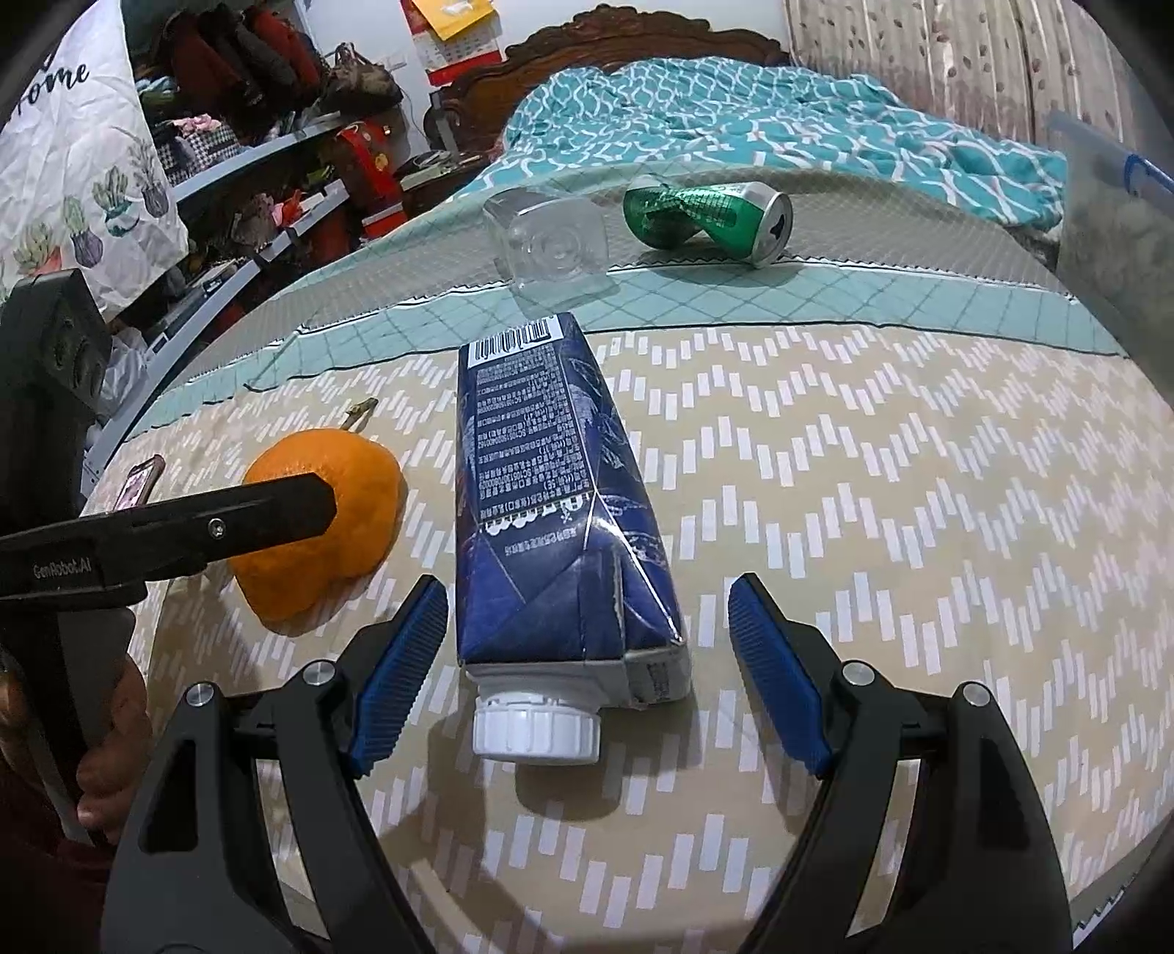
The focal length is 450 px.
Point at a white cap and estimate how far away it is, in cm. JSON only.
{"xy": [536, 731], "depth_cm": 8.0}
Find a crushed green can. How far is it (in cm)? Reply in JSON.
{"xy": [709, 217], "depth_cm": 23.6}
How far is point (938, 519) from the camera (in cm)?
12.3
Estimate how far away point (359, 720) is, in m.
0.063
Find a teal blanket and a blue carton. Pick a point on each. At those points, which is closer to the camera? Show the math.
Teal blanket: pixel (771, 125), depth ≈ 71.1 cm
Blue carton: pixel (551, 500), depth ≈ 9.9 cm
Comparison: 9.9 < 71.1
Answer: blue carton
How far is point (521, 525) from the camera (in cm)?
9.6
